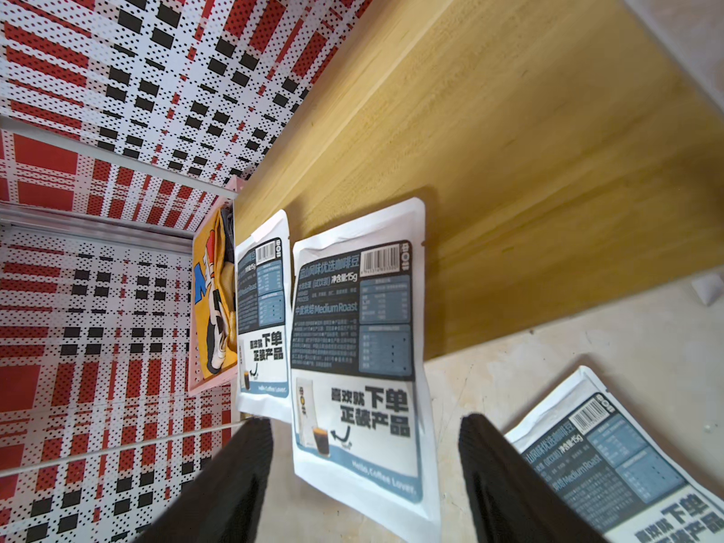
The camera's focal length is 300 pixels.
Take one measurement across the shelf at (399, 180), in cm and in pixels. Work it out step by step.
Actual size: about 31.4 cm
Edge pixels: (236, 231), (698, 88)
Size in pixels = sqrt((698 - 236)^2 + (231 - 88)^2) = 484 px
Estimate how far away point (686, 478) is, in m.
0.171
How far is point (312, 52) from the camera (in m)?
0.458
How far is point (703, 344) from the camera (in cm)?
18.0
